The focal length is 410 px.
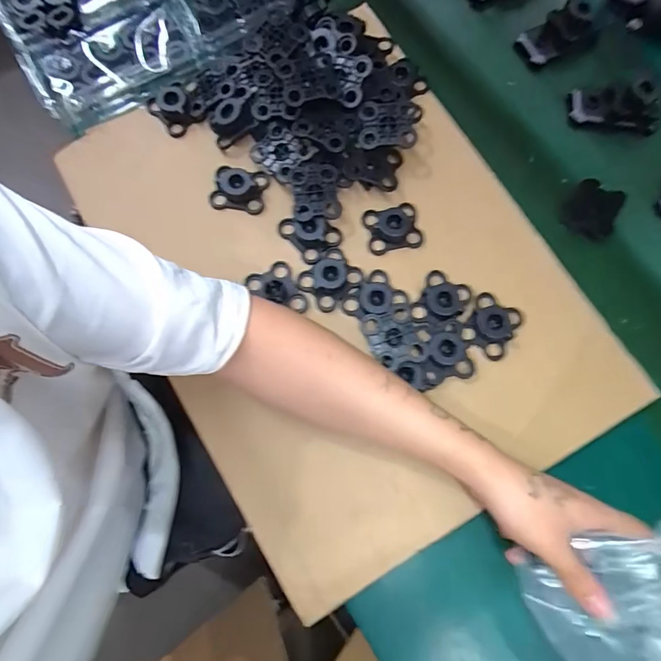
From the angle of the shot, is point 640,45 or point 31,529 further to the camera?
point 640,45

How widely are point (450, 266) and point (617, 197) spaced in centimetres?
21.0

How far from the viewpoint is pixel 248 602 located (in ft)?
2.13

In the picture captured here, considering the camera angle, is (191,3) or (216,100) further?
(191,3)

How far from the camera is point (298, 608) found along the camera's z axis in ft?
1.16

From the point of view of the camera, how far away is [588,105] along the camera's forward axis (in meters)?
0.49

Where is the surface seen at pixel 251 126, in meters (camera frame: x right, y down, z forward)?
(-0.086, -0.221, 0.444)

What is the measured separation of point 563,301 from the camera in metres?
0.42

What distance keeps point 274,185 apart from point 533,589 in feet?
1.45

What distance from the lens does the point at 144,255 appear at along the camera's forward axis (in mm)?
264

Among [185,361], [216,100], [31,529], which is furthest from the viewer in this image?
[216,100]

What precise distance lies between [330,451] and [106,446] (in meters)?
0.19

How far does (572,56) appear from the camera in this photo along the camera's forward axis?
516mm

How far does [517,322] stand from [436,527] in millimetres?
213

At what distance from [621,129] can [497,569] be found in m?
0.51

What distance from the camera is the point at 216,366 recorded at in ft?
0.98

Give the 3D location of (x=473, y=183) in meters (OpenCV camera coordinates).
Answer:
(0.159, -0.163, 0.455)

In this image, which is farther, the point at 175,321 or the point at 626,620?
the point at 626,620

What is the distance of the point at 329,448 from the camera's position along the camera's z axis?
15.26 inches

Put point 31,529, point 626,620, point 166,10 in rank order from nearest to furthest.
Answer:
point 31,529, point 626,620, point 166,10

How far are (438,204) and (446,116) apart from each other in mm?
114

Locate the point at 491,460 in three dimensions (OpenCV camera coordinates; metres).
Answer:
(0.122, 0.099, 0.311)

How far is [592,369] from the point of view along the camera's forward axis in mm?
410
